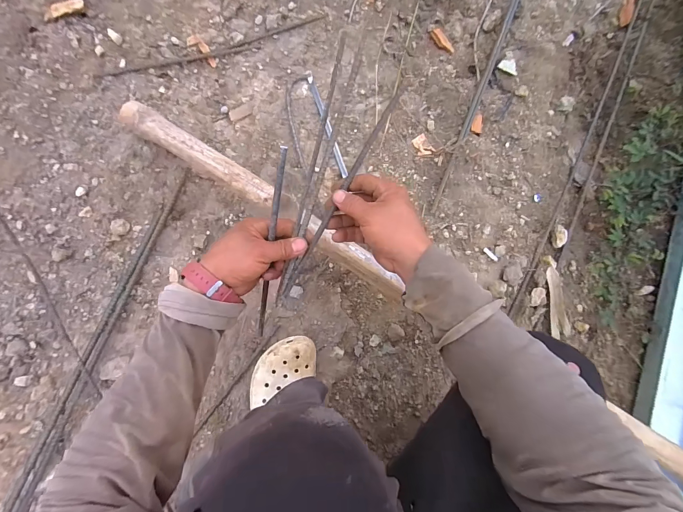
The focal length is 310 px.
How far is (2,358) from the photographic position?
1.645 ft

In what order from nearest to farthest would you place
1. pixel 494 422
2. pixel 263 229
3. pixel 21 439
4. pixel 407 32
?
1. pixel 494 422
2. pixel 263 229
3. pixel 21 439
4. pixel 407 32

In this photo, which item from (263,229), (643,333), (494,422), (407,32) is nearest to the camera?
(494,422)

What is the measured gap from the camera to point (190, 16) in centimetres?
63.2

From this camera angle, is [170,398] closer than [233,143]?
Yes

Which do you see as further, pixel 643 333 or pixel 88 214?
pixel 643 333

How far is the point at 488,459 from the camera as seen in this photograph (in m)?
0.332

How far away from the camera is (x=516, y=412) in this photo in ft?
0.910

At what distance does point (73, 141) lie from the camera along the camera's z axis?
55.7 centimetres

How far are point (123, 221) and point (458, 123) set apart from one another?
72.0cm

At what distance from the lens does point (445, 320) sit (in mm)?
313

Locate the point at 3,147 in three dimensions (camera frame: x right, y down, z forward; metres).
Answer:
(-0.581, -0.186, 0.541)

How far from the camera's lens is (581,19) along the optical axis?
79.4cm

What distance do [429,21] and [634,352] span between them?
0.872 m

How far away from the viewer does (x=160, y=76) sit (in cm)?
60.1

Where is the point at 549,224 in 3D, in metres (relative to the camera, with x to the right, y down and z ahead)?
(0.473, -0.071, 0.717)

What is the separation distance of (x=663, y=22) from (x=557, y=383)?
42.46 inches

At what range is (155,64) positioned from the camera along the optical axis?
60.2cm

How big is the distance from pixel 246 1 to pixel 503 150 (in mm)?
651

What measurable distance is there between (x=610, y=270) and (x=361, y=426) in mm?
633

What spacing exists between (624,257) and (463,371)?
66.6 centimetres

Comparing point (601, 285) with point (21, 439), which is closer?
point (21, 439)

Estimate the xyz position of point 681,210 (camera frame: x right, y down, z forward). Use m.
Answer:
(0.734, -0.099, 0.680)
